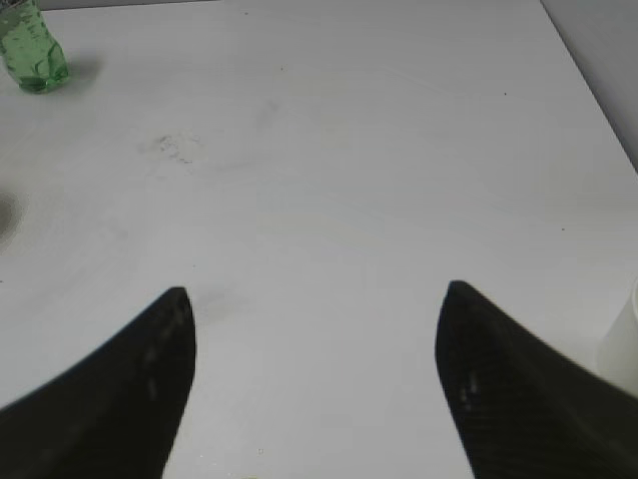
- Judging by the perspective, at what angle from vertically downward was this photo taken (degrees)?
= 35
